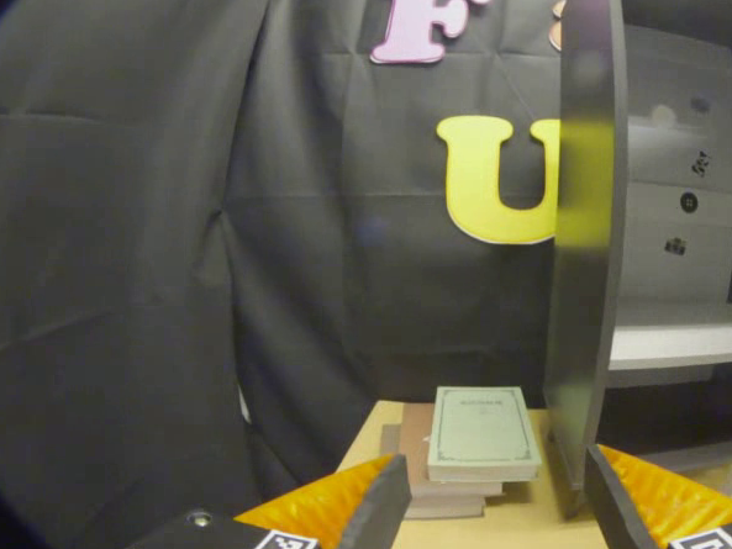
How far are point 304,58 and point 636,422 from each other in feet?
3.772

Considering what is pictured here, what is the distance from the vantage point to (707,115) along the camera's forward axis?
48.1 cm

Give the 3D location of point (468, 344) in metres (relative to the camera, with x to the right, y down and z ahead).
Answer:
(0.229, 0.185, 0.867)

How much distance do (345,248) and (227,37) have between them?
671mm

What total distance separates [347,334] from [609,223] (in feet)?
2.301

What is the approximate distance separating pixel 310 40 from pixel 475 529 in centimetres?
122.1

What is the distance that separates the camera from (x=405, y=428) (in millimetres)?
702

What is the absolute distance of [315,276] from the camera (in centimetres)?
90.4

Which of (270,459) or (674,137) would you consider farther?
(270,459)

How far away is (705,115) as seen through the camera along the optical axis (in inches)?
19.00

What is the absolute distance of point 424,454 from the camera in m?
0.614

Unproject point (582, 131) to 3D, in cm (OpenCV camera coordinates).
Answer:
(28.1, -22.7, 44.4)

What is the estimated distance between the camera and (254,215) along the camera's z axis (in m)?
0.896

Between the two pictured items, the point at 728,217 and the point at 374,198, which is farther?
the point at 374,198

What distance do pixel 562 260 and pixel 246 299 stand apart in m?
0.698

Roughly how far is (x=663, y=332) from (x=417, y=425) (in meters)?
0.487

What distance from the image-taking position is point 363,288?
2.956 ft

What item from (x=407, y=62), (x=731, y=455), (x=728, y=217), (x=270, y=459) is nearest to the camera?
(x=731, y=455)

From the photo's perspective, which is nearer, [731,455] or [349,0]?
[731,455]

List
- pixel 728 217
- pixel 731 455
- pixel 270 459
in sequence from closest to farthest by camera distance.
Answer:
pixel 731 455 < pixel 728 217 < pixel 270 459

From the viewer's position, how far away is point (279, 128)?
2.840 feet

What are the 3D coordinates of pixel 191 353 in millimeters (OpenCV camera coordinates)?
(-392, 187, 790)

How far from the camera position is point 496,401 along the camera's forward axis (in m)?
0.698
